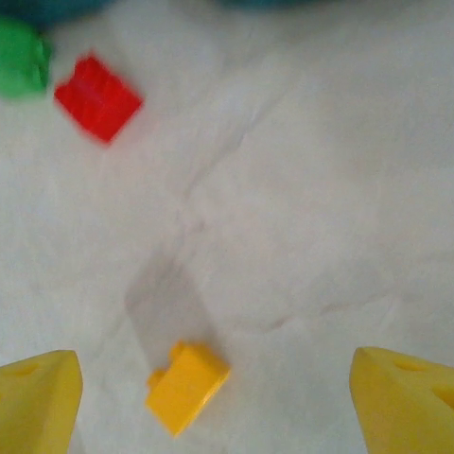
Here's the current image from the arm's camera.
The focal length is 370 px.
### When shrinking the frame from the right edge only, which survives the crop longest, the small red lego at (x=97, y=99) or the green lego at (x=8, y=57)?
the green lego

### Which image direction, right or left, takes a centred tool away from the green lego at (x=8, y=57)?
right

